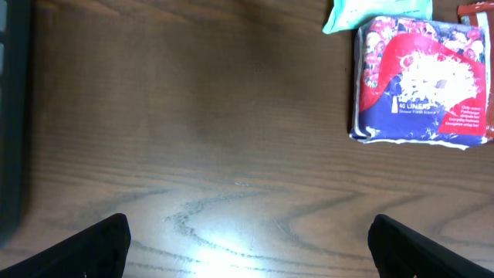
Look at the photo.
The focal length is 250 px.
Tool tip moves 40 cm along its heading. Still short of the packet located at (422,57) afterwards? No
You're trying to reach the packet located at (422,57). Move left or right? Should be right.
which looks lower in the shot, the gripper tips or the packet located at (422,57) In the shot, the gripper tips appear lower than the packet located at (422,57).
